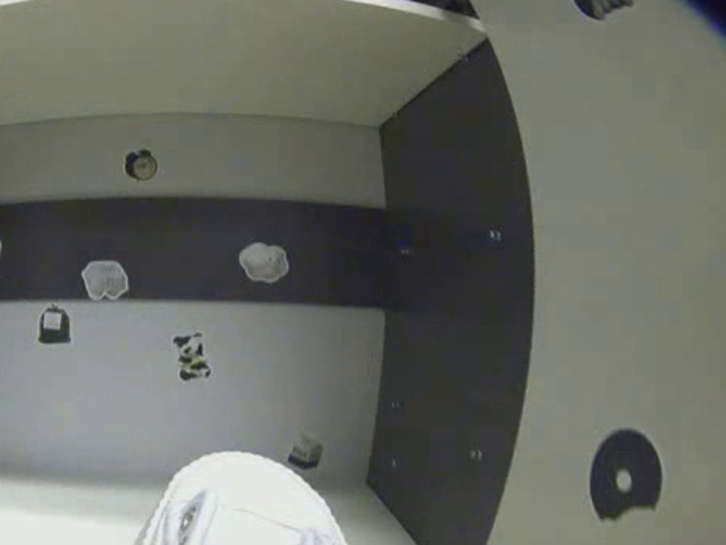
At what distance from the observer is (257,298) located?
20.08 inches

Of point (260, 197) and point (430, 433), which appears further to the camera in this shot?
point (260, 197)

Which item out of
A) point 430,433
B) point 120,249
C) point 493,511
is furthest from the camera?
point 120,249

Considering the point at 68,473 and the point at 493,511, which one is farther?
the point at 68,473

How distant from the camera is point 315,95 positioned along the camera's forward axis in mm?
472

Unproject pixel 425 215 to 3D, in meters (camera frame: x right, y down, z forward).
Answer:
(0.061, -0.060, 0.458)

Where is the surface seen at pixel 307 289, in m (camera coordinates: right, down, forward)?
(-0.058, 0.020, 0.527)

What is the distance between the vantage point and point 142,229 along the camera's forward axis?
0.479m

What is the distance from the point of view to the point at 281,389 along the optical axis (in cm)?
51.0

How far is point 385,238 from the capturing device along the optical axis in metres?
0.553

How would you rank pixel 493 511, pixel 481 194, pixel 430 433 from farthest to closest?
pixel 430 433 → pixel 481 194 → pixel 493 511

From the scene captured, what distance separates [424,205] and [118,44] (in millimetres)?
291

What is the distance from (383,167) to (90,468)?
0.498 meters

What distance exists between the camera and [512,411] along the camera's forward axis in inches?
11.90

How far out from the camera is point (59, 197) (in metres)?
0.454

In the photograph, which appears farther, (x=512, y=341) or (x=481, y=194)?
(x=481, y=194)

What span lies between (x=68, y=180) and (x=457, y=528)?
0.511 m

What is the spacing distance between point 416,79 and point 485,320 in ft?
0.779

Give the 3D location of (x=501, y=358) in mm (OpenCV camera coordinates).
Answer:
(95, 56, 326)

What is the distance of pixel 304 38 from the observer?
0.351 meters

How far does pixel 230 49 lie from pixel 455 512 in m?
0.425

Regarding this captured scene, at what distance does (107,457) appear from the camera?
0.445 m

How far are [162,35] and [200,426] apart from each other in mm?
424
